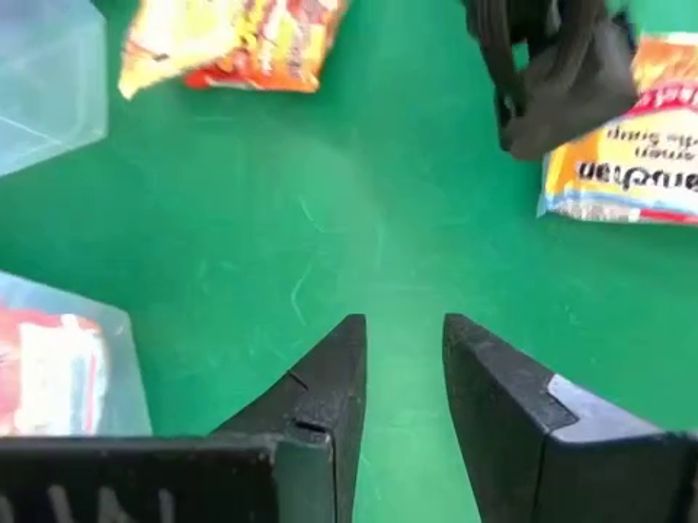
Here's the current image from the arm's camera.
distance from camera to the spot at (325, 243)	33.5 cm.
the spot at (598, 371) camera distance	26.0 cm.
the spot at (138, 230) or the spot at (496, 424) in front	The spot at (496, 424).
dist the spot at (543, 103) to the spot at (138, 230)	32.4 cm.
measured depth of the spot at (643, 45)	26.8 cm.
the spot at (118, 477) z-depth	3.5 cm.
depth reading for the spot at (543, 103)	18.2 cm.
